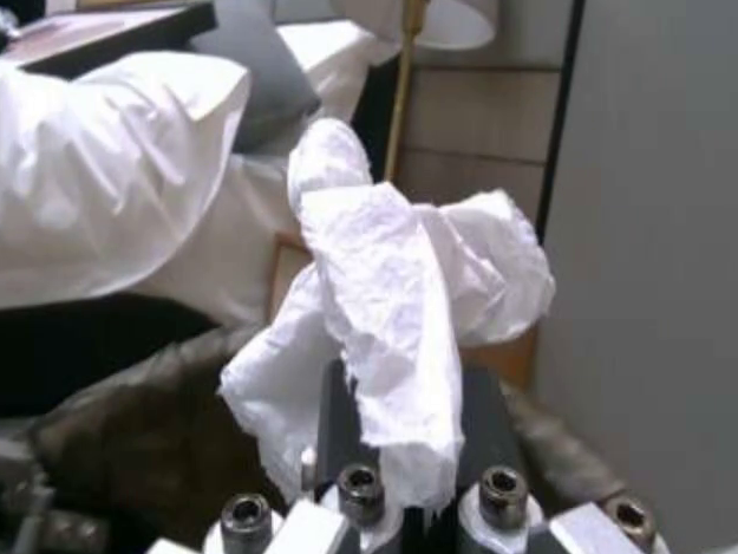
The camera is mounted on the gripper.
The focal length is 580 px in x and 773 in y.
Input: Please identify which of pixel (34, 108) and pixel (159, 37) is nearest the camera.
Output: Pixel (34, 108) is closer.
Input: Please tell me the depth of pixel (19, 229) as seen from the camera. I need it in cm.
Output: Pixel (19, 229) sits about 67.3 centimetres away.
Input: What distance separates pixel (713, 122) from pixel (249, 33) (cm)?
Output: Just about 74.5 centimetres.
Input: In this image, which is closer: pixel (249, 33) or pixel (713, 122)?
Output: Pixel (713, 122), by the look of it.
Input: Where along the depth axis is pixel (202, 284), counting from the camera (cm)?
Output: The depth is 92.6 centimetres.
